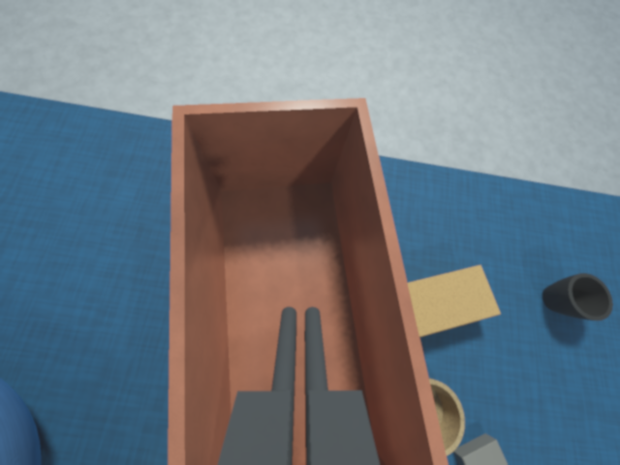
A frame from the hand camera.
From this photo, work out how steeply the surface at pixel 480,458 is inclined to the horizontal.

0 deg

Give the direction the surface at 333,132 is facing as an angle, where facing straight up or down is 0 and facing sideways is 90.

90 deg

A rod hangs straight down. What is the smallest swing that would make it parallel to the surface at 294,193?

90 deg

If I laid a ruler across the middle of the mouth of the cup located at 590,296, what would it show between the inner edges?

4cm

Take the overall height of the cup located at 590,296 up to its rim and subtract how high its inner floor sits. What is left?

4cm

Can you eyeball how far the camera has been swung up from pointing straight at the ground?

18 deg

